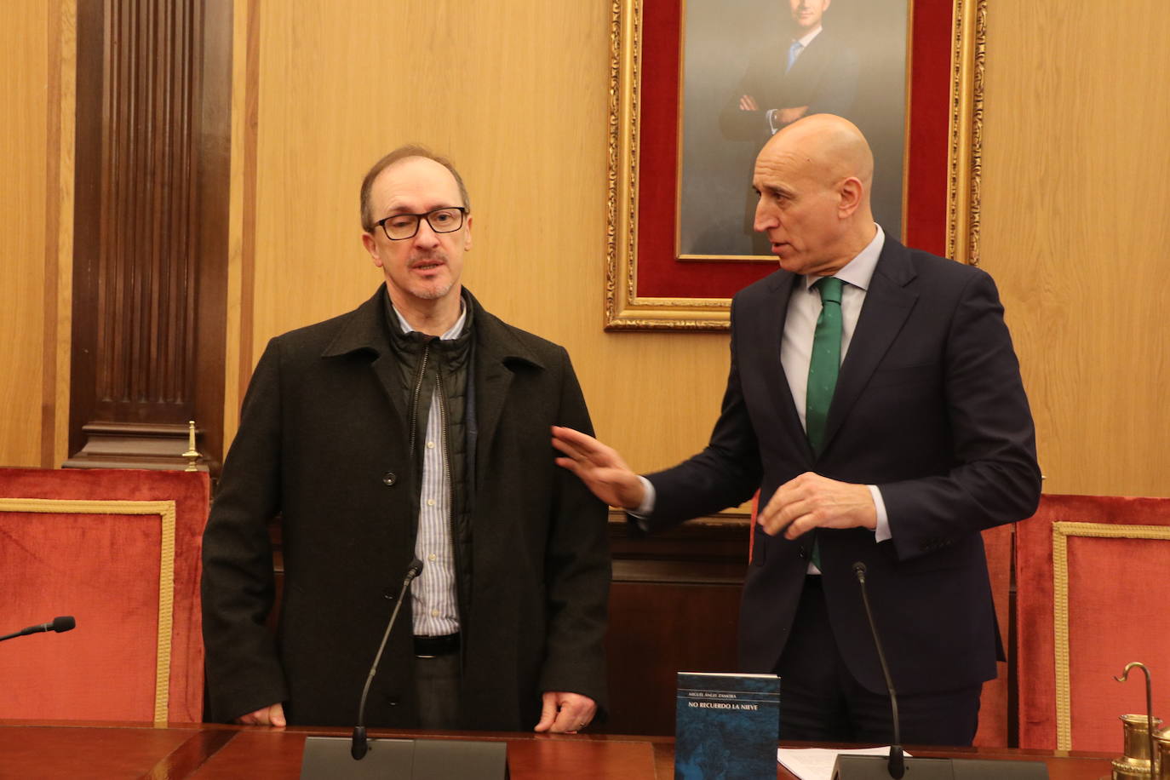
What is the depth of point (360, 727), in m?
1.369
